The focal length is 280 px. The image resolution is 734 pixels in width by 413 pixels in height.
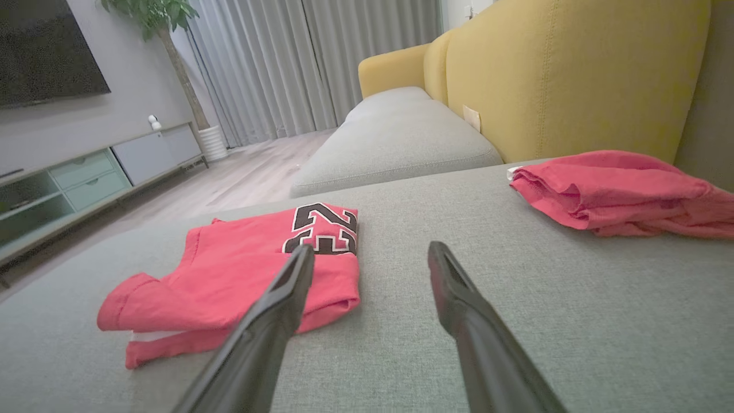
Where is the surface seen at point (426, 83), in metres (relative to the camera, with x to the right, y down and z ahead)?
(0.497, -1.217, 2.343)

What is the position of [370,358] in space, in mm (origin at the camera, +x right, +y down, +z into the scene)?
(2, 92, 199)

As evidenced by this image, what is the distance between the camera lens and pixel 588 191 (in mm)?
232

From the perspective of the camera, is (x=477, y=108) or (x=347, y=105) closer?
(x=477, y=108)

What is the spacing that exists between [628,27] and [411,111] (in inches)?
31.30

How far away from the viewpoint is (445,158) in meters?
0.670

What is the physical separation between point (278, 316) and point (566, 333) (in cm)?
19.9

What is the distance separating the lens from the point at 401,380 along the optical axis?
0.184 meters

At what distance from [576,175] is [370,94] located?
2.878 m

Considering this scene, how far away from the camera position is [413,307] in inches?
8.90

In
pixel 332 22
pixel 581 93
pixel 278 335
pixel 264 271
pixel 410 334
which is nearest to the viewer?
pixel 278 335

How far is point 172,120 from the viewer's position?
302.0 centimetres

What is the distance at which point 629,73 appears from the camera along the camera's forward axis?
1.561 feet

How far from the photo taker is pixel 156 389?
21.4 centimetres

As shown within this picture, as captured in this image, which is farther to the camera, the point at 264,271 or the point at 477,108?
the point at 477,108

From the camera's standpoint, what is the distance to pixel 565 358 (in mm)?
174

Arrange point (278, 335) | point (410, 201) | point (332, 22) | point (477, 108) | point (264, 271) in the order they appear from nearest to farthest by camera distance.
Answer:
point (278, 335) → point (264, 271) → point (410, 201) → point (477, 108) → point (332, 22)

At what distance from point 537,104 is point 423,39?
3.403 m

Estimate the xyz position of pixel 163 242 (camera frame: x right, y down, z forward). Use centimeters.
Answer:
(-32.6, 2.2, 44.6)

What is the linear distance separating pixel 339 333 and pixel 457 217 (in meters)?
0.188

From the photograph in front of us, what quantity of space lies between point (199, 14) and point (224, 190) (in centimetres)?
272.3

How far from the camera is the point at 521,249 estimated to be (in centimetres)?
25.7
